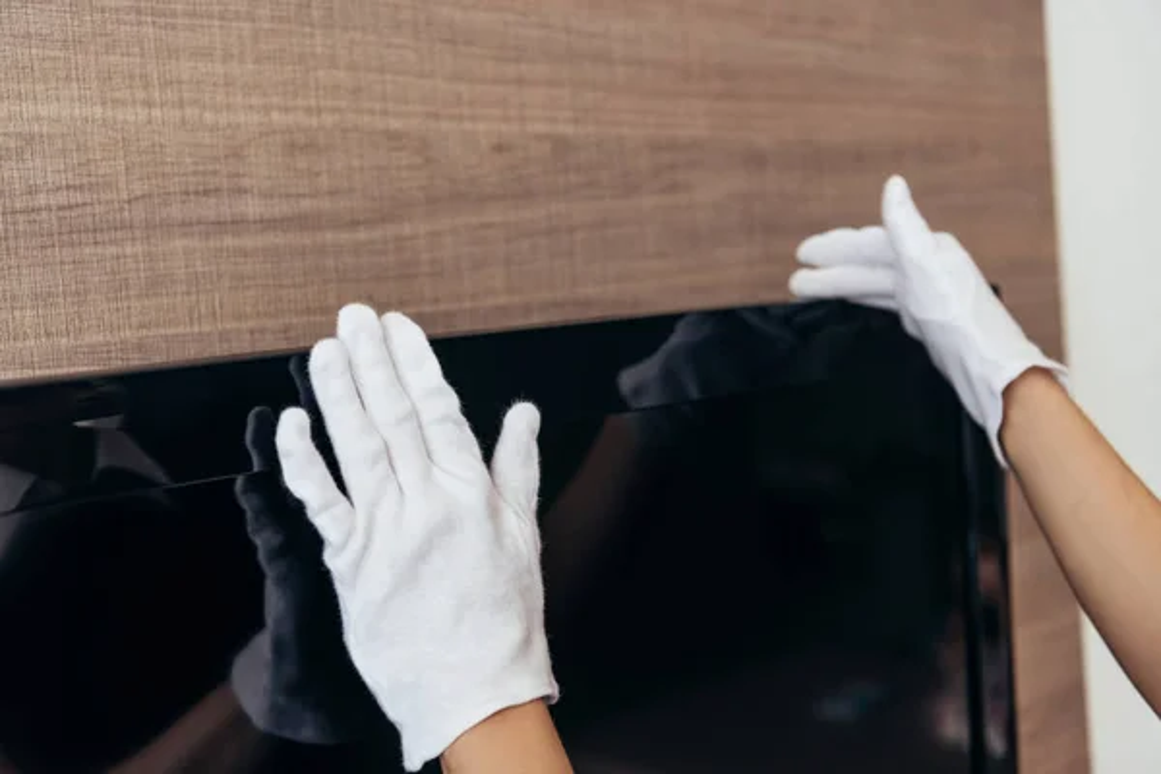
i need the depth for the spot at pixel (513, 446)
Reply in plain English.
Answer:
In camera coordinates, the spot at pixel (513, 446) has a depth of 890 mm.
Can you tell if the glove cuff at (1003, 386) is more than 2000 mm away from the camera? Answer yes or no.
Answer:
No
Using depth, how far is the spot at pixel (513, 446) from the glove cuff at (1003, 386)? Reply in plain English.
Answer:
In the real scene, the spot at pixel (513, 446) and the glove cuff at (1003, 386) are separated by 353 mm, point to point.
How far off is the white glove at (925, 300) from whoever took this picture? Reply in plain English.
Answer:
Seen from the camera, the white glove at (925, 300) lies at a depth of 1087 mm.
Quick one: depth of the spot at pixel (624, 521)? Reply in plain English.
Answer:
The camera is separated from the spot at pixel (624, 521) by 956 mm.
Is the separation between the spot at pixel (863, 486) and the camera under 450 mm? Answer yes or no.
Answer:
No
